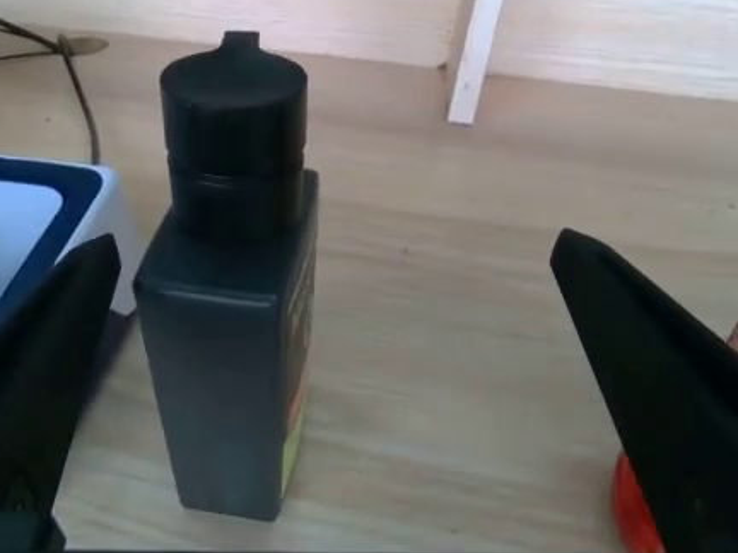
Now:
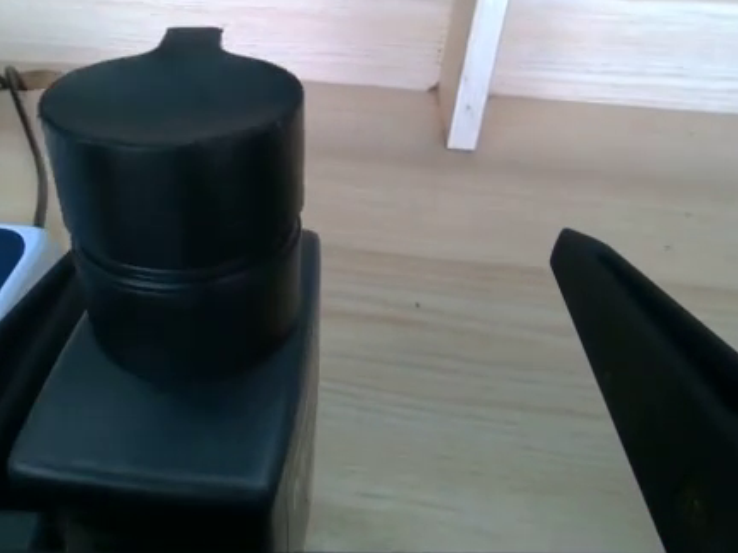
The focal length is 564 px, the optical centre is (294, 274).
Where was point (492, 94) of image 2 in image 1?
[494, 74]
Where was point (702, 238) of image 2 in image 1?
[661, 207]
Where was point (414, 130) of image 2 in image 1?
[420, 104]
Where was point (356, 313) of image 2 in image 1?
[356, 255]
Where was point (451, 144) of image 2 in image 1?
[451, 117]
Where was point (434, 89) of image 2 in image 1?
[443, 67]
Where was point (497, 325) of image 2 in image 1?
[472, 269]
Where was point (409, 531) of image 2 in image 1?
[383, 412]
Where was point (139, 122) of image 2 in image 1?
[218, 92]
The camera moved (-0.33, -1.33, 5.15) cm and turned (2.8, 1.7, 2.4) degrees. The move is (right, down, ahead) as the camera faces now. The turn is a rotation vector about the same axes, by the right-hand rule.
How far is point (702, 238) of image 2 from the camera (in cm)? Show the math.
In image 1: (661, 207)
Lens distortion: small
With the camera's turn undone = (661, 207) rotated by (-2.8, -1.7, -2.4) degrees = (633, 221)
Disparity in x = 633 - 702 = -69 px
Pixels from centre = 633 - 294 = 339 px
Depth = (focal length * move right - pixels from centre * move ahead) / disparity = (564 * (-0.33) - 339 * 5.15) / (-69) = (-186.12 - 1745.85) / (-69) = -1931.97 / (-69) = 28.0 cm
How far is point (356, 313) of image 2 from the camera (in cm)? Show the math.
In image 1: (356, 255)
Lens distortion: small
With the camera's turn undone = (356, 255) rotated by (-2.8, -1.7, -2.4) degrees = (339, 280)
Disparity in y = 280 - 313 = -33 px
Pixels from centre = 280 - 274 = 6 px
Depth = (focal length * move down - pixels from centre * move ahead) / disparity = (564 * (-1.33) - 6 * 5.15) / (-33) = (-750.12 - 30.9) / (-33) = -781.02 / (-33) = 23.7 cm
